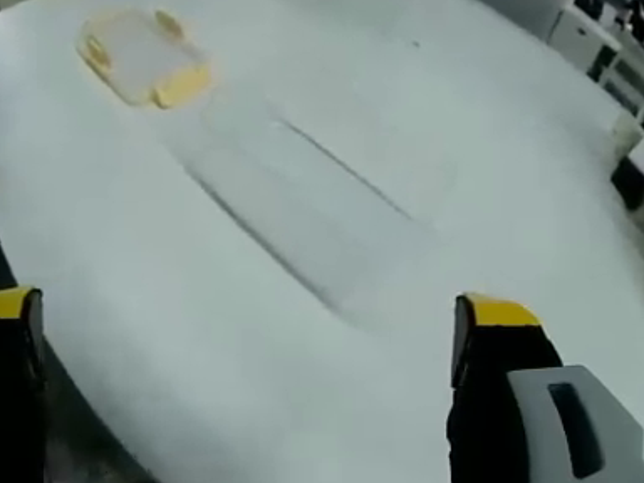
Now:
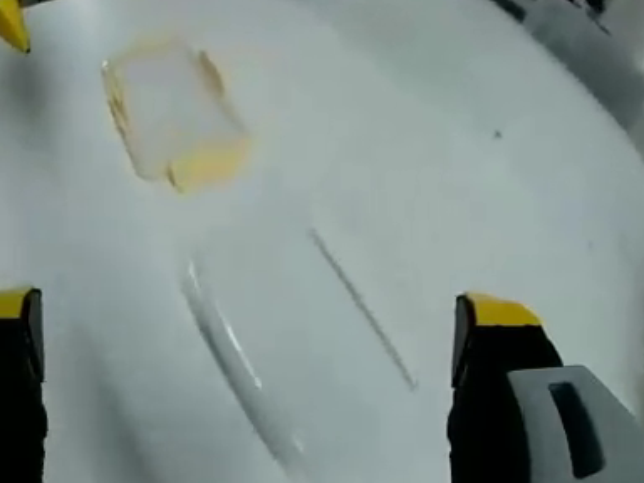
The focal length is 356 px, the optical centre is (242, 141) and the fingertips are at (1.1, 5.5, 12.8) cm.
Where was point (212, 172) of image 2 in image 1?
[189, 89]
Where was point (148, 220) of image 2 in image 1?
[144, 131]
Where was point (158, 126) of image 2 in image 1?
[136, 68]
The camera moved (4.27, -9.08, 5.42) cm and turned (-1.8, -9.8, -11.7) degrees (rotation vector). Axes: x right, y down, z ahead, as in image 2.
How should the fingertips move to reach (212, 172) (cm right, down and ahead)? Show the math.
Same point in image 1: (189, 89)
Lens distortion: small
With the camera's turn undone = (189, 89) rotated by (1.8, 9.8, 11.7) degrees = (262, 75)
Disparity in y = 75 - 172 = -97 px
Pixels from centre = 75 - 141 = -66 px
Depth = (focal length × move down - pixels from centre × move ahead) / disparity = (356 × (-9.08) - (-66) × 5.42) / (-97) = (-3232.48 - (-357.72)) / (-97) = -2874.76 / (-97) = 29.6 cm
Right of the camera = (x - centre x) × depth / focal length = (212 - 242) × 29.6 / 356 = -2.5 cm
Down from the camera = (y - centre y) × depth / focal length = (172 - 141) × 29.6 / 356 = 2.6 cm
Offset = (right, down, depth) - fingertips = (-2.5, 2.6, 29.6) - (1.1, 5.5, 12.8) = (-3.6, -2.9, 16.8) cm
Between the fingers? no
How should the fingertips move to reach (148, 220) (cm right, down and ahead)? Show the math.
Same point in image 1: (144, 131)
Lens distortion: small
With the camera's turn undone = (144, 131) rotated by (1.8, 9.8, 11.7) degrees = (212, 107)
Disparity in y = 107 - 220 = -113 px
Pixels from centre = 107 - 141 = -34 px
Depth = (focal length × move down - pixels from centre × move ahead) / disparity = (356 × (-9.08) - (-34) × 5.42) / (-113) = (-3232.48 - (-184.28)) / (-113) = -3048.2 / (-113) = 27.0 cm
Right of the camera ≈ -7.4 cm
Down from the camera ≈ 6.3 cm
Offset = (right, down, depth) - fingertips = (-7.4, 6.3, 27.0) - (1.1, 5.5, 12.8) = (-8.5, 0.8, 14.2) cm
Between the fingers? no
